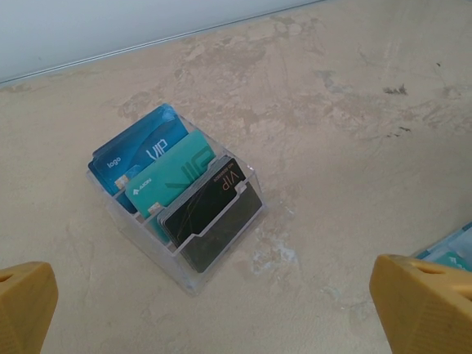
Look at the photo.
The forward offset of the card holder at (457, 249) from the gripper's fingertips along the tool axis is 12.9 cm.
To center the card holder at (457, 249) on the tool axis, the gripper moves 20.2 cm to the right and 11.0 cm down.
